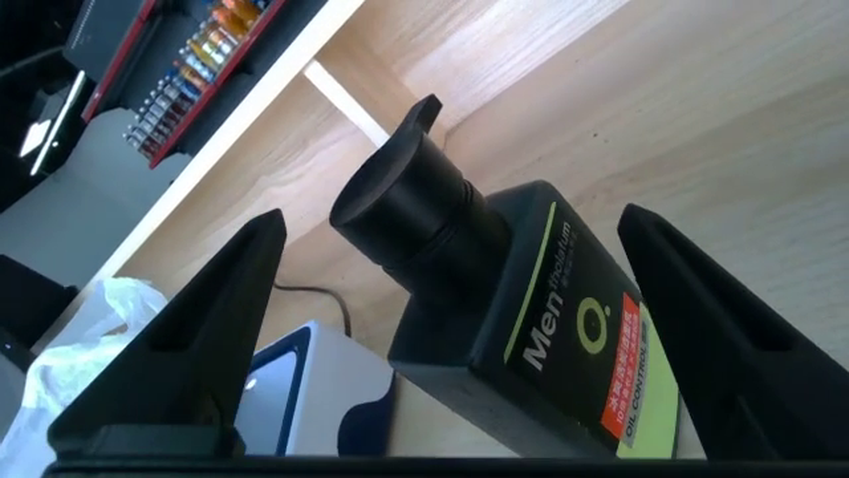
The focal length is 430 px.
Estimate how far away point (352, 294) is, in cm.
40.5
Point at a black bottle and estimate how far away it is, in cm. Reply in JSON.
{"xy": [525, 343], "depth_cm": 9.5}
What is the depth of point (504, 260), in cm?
10.4
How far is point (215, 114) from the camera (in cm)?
225.6
